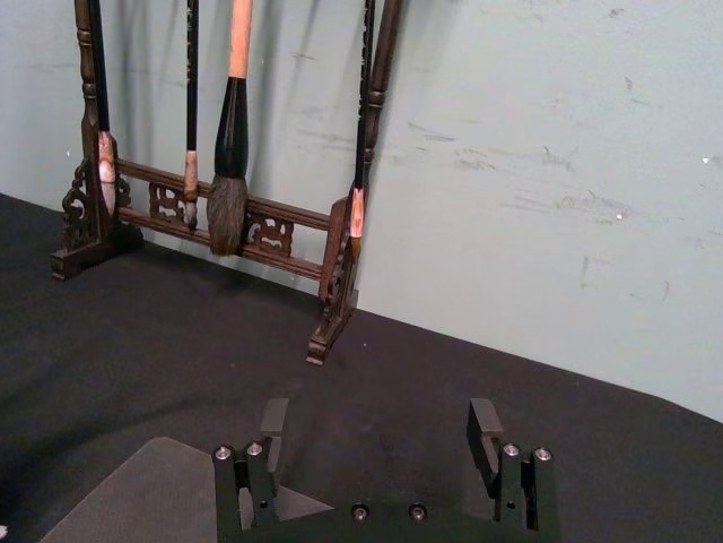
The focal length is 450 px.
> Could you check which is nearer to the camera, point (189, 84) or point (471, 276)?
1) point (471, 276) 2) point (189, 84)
2)
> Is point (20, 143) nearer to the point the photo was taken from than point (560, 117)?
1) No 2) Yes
1)
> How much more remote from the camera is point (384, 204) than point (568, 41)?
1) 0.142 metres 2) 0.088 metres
2)
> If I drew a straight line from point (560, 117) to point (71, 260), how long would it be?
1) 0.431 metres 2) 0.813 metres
1)
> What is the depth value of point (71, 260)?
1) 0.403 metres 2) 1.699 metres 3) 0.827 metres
1)
